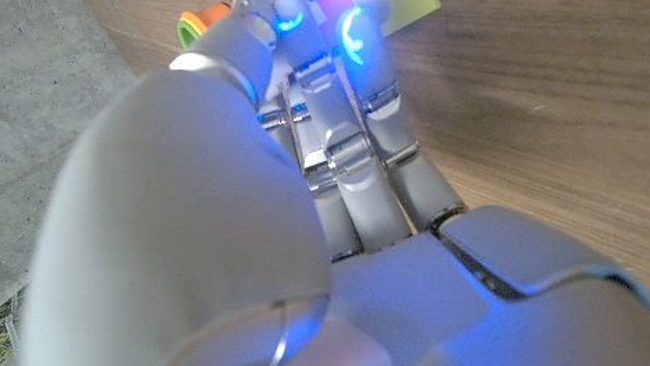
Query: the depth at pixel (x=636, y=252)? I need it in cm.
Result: About 15.6 centimeters from the camera.
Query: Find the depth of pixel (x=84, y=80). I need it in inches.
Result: Depth: 37.5 inches.
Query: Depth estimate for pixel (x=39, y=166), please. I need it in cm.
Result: About 92.6 centimeters from the camera.
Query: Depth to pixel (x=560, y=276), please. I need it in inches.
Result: That's 2.3 inches.
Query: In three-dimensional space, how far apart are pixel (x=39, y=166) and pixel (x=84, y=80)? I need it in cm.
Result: approx 26.2 centimeters
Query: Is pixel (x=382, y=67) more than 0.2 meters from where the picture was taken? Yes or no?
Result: no
